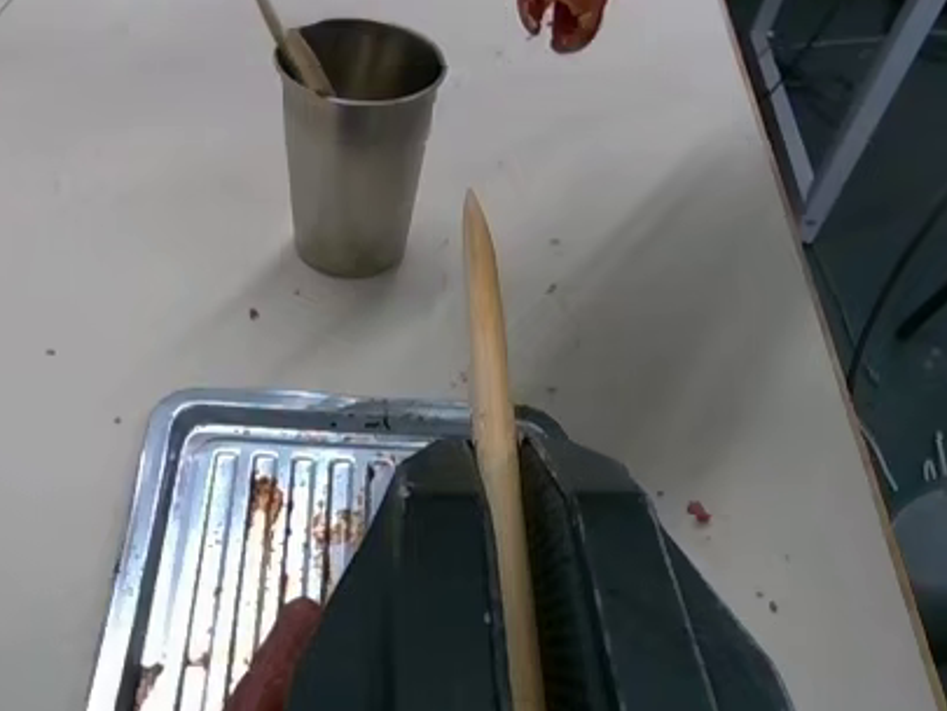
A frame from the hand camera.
For the metal cup, is its width over 11 centimeters? Answer yes or no.

no

What is the longest dimension of the metal cup (centimeters)? No need to be exact.

The real-world length of the metal cup comes to approximately 10 centimeters.

For this image, determine the depth of the metal cup. Use centimeters. No need to be exact.

Relative to the camera, the metal cup sits at a depth of 33 centimeters.

